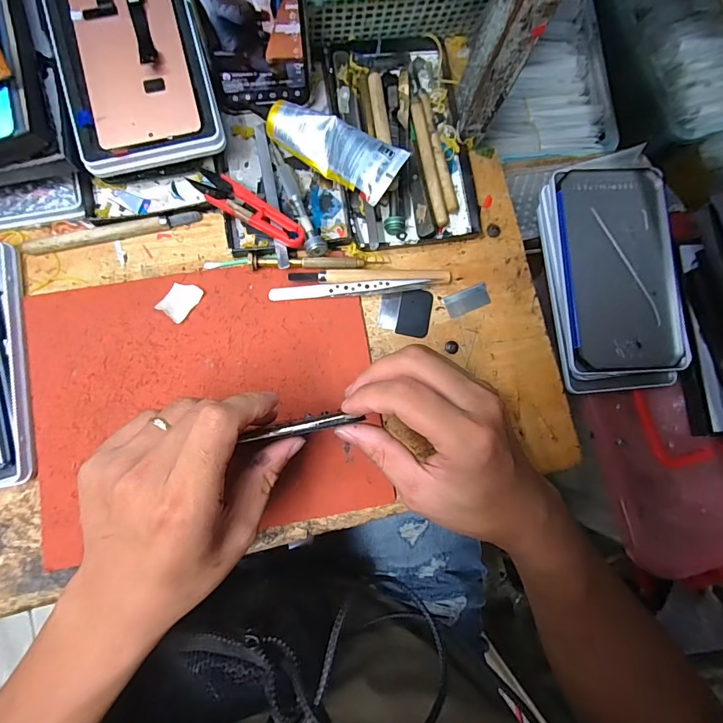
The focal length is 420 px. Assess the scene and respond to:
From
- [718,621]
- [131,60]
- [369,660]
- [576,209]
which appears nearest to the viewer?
[131,60]

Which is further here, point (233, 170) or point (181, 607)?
point (233, 170)

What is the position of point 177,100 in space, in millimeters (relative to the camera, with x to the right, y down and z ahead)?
(-132, -187, 299)

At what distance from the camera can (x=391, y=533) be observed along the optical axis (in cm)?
43.3

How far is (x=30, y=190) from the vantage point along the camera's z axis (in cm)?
31.3

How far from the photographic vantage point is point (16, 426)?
299 millimetres

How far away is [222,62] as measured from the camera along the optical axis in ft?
1.016

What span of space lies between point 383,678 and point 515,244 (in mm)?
359

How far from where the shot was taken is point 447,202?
13.56 inches

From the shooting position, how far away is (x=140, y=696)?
0.305 metres

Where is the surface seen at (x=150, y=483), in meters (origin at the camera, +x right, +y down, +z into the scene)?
(-0.100, 0.057, 0.196)

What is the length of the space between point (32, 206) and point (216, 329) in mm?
163

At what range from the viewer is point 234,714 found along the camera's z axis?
0.301 meters

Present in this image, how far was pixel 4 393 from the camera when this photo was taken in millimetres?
301

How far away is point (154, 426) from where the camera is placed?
22.6 cm

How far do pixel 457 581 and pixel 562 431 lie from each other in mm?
205

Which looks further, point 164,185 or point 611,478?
point 611,478

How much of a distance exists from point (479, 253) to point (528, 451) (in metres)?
0.169

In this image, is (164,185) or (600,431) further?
(600,431)

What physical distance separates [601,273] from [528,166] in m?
0.171

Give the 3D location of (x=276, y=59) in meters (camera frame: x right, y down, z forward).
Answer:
(-0.064, -0.227, 0.314)

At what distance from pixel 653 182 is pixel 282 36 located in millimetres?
329

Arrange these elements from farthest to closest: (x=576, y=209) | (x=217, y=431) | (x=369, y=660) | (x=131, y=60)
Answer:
(x=576, y=209) > (x=369, y=660) > (x=131, y=60) > (x=217, y=431)
